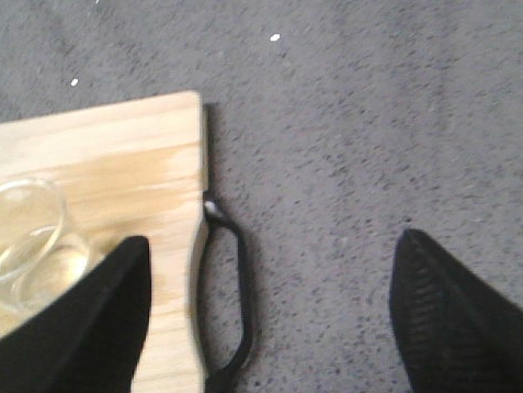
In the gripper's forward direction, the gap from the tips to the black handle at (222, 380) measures 75 millimeters.
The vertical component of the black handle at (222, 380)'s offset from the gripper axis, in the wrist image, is 107 millimeters down.
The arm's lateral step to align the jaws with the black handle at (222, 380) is 23 millimeters left.
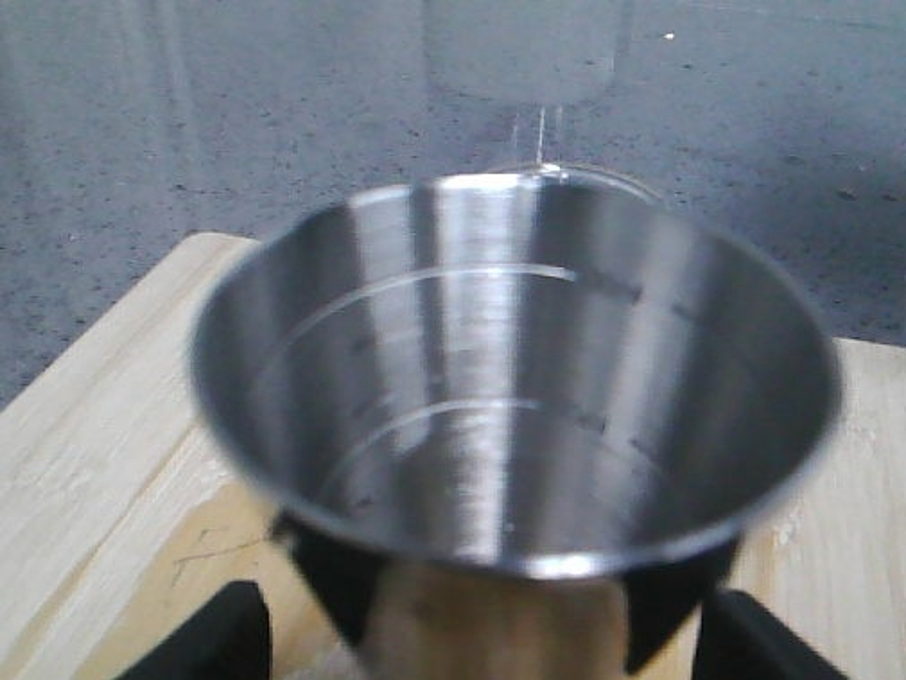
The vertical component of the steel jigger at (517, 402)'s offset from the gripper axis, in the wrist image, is 36 millimeters up.
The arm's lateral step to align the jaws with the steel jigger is 3 millimeters right.
